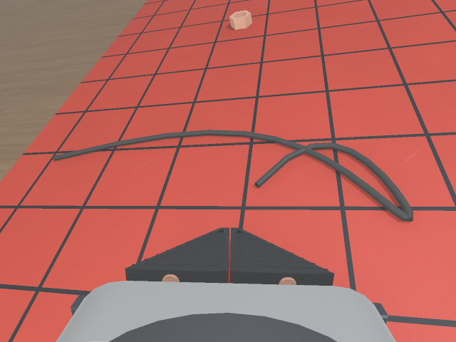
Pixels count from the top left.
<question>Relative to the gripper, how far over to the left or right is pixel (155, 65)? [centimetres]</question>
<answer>7.3 cm to the left</answer>
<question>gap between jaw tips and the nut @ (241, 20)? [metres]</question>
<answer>About 0.239 m</answer>
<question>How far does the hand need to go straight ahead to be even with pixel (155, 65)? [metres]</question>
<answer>About 0.181 m</answer>
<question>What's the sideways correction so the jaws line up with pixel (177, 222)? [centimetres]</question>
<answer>2.8 cm to the left</answer>
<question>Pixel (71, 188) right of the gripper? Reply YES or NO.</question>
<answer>NO</answer>
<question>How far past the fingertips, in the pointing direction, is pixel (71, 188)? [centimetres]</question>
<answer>About 5.6 cm</answer>
